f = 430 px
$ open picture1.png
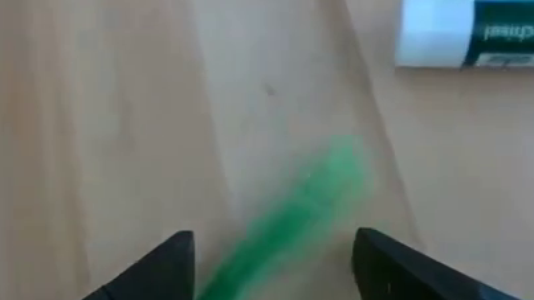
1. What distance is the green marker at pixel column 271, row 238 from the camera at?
11 cm
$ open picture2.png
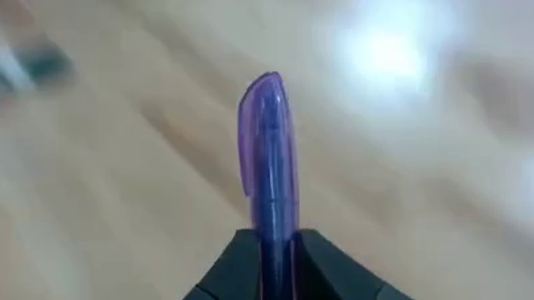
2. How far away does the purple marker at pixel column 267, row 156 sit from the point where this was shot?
10 cm
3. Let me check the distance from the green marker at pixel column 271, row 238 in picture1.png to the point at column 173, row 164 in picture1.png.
3 cm
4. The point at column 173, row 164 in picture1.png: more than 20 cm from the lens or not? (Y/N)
N
